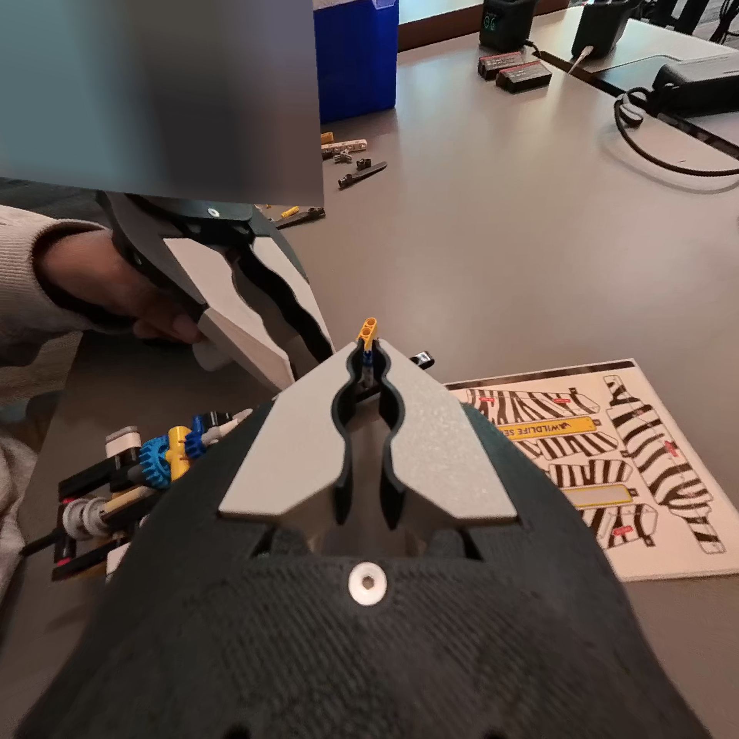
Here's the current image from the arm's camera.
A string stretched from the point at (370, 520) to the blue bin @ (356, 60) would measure 0.50 meters.
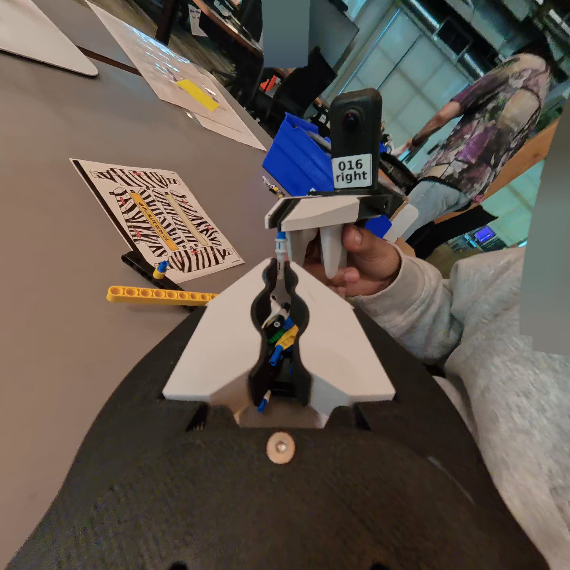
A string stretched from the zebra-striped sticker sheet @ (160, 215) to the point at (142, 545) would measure 0.25 meters.
